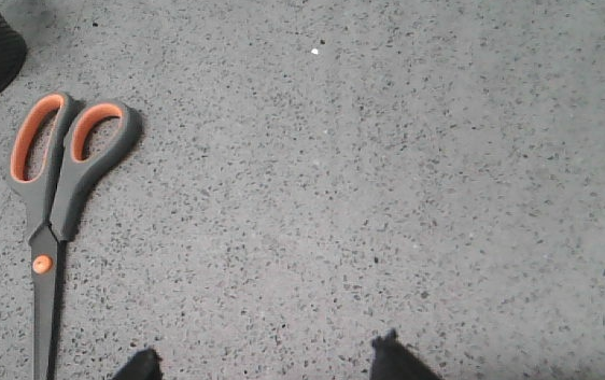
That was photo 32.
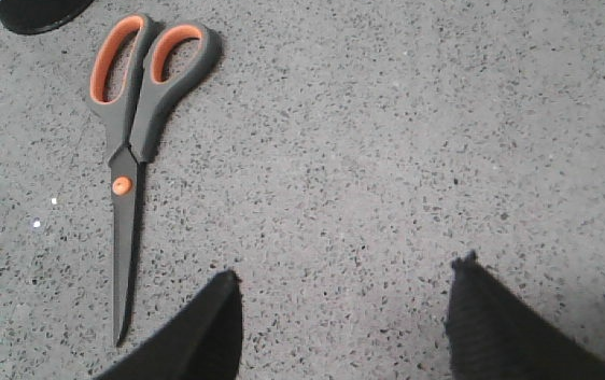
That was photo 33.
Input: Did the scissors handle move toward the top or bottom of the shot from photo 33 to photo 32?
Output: bottom
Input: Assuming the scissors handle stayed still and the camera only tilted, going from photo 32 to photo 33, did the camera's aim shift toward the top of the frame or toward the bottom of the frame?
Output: toward the bottom of the frame
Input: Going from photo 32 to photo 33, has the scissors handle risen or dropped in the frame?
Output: risen
